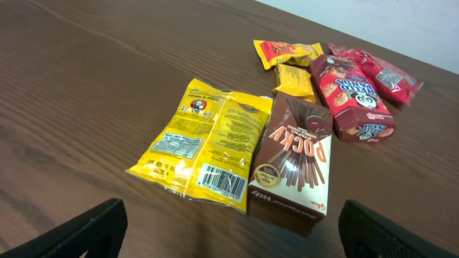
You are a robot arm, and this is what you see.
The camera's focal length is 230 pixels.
[INFO] TCP approach offset of the yellow packet seen at x=195, y=160: 0.110 meters
[INFO] Euclidean distance to the red foil packet seen at x=397, y=86 from fingertips: 0.378 meters
[INFO] left/right shift for the yellow packet seen at x=195, y=160: left 0.032 meters
